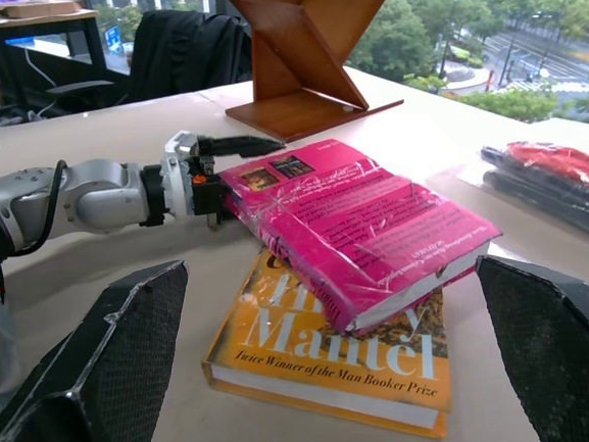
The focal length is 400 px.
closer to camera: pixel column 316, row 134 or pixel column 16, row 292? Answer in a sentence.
Of pixel column 316, row 134 and pixel column 16, row 292, the shallower in depth is pixel column 16, row 292.
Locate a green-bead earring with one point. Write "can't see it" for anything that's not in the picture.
can't see it
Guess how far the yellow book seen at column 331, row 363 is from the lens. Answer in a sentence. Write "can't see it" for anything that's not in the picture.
The camera depth at the yellow book seen at column 331, row 363 is 25.6cm.
